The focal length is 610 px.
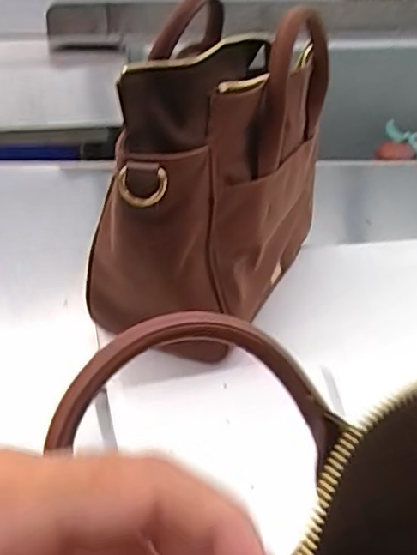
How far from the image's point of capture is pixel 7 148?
0.90m

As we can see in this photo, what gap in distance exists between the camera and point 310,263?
59.1cm

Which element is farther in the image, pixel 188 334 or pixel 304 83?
pixel 304 83

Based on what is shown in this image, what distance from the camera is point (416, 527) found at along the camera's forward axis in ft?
0.69

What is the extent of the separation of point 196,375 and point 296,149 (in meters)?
0.20

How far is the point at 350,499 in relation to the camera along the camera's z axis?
206 millimetres

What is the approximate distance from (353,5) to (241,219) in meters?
0.83

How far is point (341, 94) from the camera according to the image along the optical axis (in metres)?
1.11

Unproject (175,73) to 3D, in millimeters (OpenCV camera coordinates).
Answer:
(-24, -146, 434)

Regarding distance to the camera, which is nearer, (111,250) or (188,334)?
(188,334)

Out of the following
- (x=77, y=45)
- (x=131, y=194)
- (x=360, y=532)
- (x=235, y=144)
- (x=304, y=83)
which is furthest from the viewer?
(x=77, y=45)

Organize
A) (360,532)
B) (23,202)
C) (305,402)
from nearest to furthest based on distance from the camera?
1. (360,532)
2. (305,402)
3. (23,202)

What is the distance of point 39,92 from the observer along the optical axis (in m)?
1.00

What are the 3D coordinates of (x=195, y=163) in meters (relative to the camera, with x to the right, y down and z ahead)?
(-0.008, -0.072, 0.384)

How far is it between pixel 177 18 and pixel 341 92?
0.74 meters

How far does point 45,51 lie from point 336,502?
0.98 m

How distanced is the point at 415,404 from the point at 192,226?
0.23m

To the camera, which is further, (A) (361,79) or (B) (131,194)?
(A) (361,79)

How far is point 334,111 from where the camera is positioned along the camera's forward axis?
3.734 ft

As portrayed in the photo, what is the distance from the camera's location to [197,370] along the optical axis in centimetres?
46.6

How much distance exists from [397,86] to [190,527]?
1115 mm

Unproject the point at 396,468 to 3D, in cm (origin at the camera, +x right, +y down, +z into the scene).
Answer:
(6.3, 6.4, 20.3)

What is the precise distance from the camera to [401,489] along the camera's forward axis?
0.21 metres
